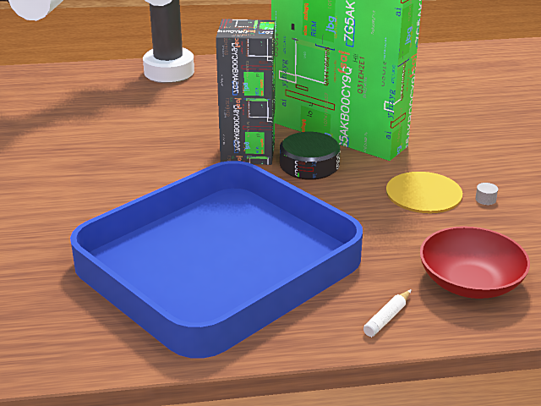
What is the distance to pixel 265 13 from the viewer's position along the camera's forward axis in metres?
4.294

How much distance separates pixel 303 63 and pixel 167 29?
0.295 m

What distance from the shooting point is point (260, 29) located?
1.151 meters

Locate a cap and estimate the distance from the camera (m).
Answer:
(486, 194), 1.124 m

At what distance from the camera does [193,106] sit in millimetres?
1384

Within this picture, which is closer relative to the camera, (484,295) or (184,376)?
(184,376)

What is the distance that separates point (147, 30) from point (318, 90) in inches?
117.43

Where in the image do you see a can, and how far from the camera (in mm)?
[309,156], 1174 mm

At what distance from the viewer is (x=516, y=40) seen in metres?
1.626

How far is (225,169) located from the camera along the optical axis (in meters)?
1.146

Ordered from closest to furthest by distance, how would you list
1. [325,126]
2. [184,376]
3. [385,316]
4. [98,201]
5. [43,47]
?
[184,376], [385,316], [98,201], [325,126], [43,47]

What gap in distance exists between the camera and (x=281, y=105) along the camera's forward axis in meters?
1.308

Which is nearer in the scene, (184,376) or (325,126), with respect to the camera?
(184,376)

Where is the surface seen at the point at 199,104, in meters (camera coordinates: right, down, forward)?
(-0.116, -0.159, 1.392)

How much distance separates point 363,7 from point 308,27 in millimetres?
99

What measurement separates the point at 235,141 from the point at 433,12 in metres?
3.328

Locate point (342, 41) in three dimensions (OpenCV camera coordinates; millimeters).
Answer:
(100, -224, 1190)

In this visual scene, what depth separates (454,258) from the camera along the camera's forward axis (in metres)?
1.021

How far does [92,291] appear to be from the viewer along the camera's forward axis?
0.979 metres
